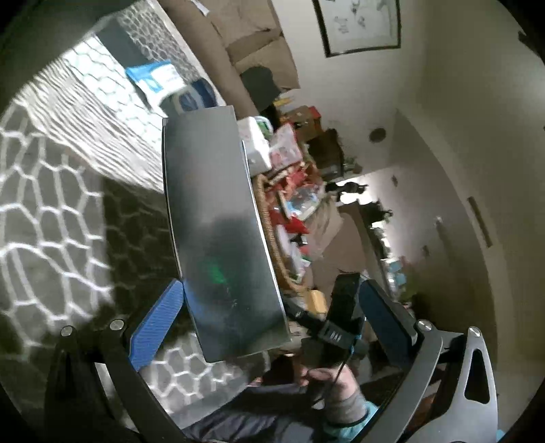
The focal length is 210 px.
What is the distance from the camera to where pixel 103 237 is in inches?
5.54

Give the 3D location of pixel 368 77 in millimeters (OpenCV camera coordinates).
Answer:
(1185, -1703, 1893)

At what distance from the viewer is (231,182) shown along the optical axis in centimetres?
13.1

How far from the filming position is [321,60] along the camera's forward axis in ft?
5.462

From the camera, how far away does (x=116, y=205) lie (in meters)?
0.166

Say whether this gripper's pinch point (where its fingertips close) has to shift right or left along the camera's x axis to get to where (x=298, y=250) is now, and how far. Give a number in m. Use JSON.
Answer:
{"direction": "right", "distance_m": 0.081}

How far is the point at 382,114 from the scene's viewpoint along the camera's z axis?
247.5 cm

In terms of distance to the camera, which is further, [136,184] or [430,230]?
[430,230]

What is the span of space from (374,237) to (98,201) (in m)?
2.302

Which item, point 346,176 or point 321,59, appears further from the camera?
point 346,176

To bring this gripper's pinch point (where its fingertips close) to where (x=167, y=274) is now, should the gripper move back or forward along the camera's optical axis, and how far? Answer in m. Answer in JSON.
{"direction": "forward", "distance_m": 0.081}

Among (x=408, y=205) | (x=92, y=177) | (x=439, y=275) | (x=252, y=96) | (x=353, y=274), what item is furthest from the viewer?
(x=408, y=205)

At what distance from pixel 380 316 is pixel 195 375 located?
21.5 cm

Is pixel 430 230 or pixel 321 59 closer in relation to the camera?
pixel 321 59

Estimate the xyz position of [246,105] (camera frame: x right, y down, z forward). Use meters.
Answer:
(-0.161, -0.775, 1.277)

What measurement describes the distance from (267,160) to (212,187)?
52.7cm

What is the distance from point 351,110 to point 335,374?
2884 mm

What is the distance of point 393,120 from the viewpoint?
258.1 centimetres

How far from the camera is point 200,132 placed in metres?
0.133

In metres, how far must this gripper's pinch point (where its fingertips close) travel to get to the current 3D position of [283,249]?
0.365

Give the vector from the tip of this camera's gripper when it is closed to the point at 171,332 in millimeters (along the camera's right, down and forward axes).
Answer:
(-104, 85, 50)

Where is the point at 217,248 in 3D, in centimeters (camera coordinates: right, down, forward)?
(-3.2, 1.7, 12.2)

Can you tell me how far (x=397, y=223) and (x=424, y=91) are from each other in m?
2.658

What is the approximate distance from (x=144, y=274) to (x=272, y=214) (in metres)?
0.382

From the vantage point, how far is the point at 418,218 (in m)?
2.931

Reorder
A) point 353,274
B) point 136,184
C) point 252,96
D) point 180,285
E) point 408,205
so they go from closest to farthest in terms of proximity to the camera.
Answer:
point 180,285
point 136,184
point 353,274
point 252,96
point 408,205

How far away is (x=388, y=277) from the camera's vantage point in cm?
187.9
